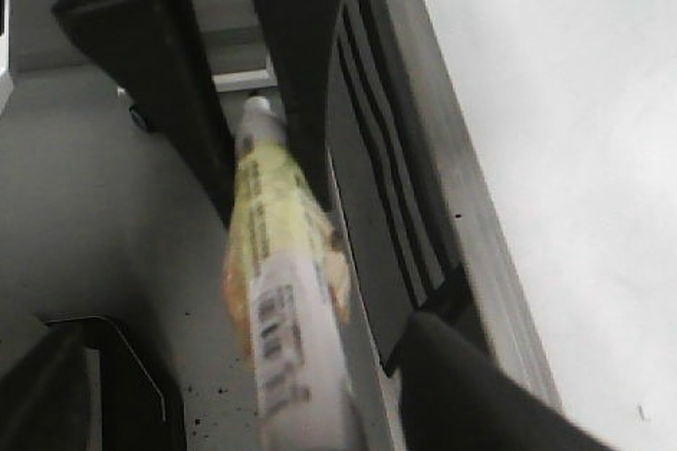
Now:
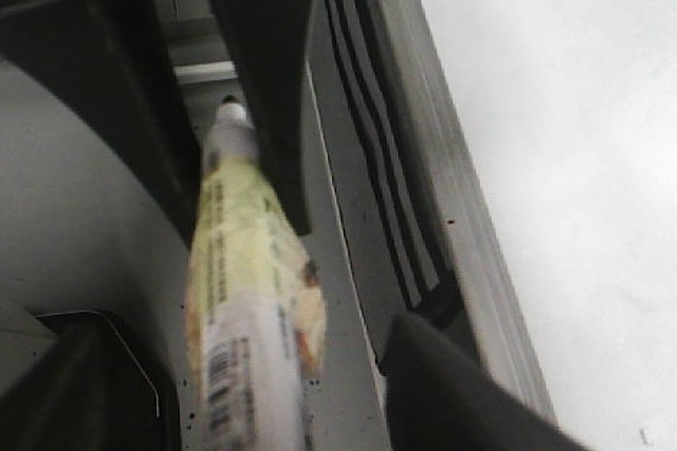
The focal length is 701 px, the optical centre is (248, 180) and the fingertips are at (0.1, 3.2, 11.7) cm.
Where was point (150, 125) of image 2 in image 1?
[203, 111]
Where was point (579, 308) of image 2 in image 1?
[579, 293]
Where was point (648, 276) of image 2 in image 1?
[645, 263]
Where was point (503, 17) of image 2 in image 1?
[505, 25]
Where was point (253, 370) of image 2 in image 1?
[298, 309]
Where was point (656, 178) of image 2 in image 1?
[650, 172]
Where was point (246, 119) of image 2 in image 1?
[273, 109]
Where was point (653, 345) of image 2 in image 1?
[649, 328]
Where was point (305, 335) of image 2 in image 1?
[335, 289]
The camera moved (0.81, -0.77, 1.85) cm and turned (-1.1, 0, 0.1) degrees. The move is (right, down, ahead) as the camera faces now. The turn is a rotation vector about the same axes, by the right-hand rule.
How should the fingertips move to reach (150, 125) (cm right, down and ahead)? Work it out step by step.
Match in image 1: (203, 111)
Lens distortion: small
With the camera's turn undone = (203, 111) rotated by (1.1, 0, -0.1) degrees = (203, 97)
Parallax in x = 203 - 150 = 53 px
Pixels from centre = 203 - 248 = -45 px
Depth = (focal length * move right - pixels from centre * move ahead) / parallax = (701 * 0.81 - (-45) * 1.85) / 53 = (567.81 - (-83.25)) / 53 = 651.06 / 53 = 12.3 cm
Right of the camera = (x - centre x) * depth / focal length = (150 - 248) * 12.3 / 701 = -1.7 cm
Down from the camera = (y - centre y) * depth / focal length = (125 - 180) * 12.3 / 701 = -1.0 cm
Offset = (right, down, depth) - fingertips = (-1.7, -1.0, 12.3) - (0.1, 3.2, 11.7) = (-1.8, -4.2, 0.6) cm
If I closed now, would that point be between the fingertips? no
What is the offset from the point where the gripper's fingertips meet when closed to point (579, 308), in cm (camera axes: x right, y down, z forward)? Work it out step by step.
Match in image 1: (579, 293)
Lens distortion: small
With the camera's turn undone = (579, 293) rotated by (1.1, 0, -0.1) degrees = (578, 279)
Parallax in y = 279 - 308 = -29 px
Pixels from centre = 279 - 180 = 99 px
Depth = (focal length * move down - pixels from centre * move ahead) / parallax = (701 * (-0.77) - 99 * 1.85) / (-29) = (-539.77 - 183.15) / (-29) = -722.92 / (-29) = 24.9 cm
Right of the camera ≈ 11.6 cm
Down from the camera ≈ 4.5 cm
Offset = (right, down, depth) - fingertips = (11.6, 4.5, 24.9) - (0.1, 3.2, 11.7) = (11.5, 1.3, 13.2) cm
If I closed now, would that point be between the fingertips? no
